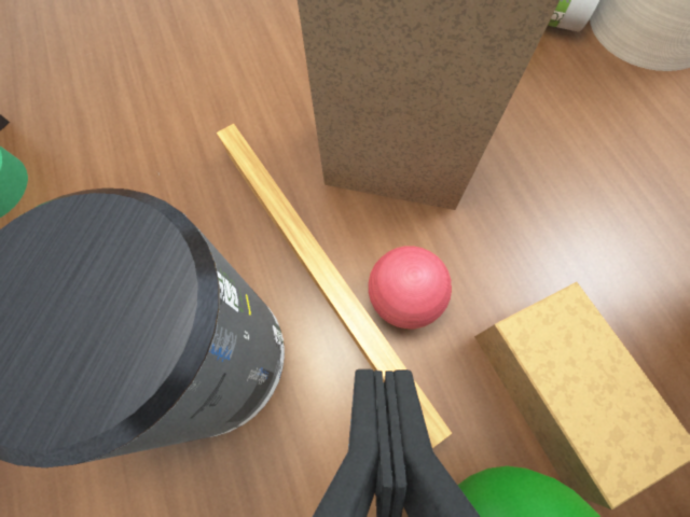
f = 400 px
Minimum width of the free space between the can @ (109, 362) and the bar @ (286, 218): 27 mm
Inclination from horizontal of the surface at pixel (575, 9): 83°
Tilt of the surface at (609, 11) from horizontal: 88°
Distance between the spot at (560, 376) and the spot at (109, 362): 162 mm
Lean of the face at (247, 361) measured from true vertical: 0°
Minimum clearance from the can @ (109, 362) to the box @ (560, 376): 96 mm
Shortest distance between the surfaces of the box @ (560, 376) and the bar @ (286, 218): 37 mm
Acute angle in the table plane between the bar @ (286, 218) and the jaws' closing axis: 55°
